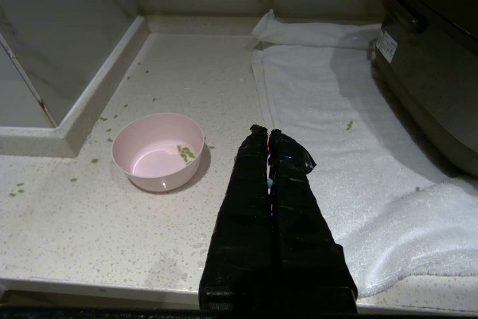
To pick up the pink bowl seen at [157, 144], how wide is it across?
About 11.4 centimetres
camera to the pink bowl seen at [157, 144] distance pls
About 42.2 centimetres
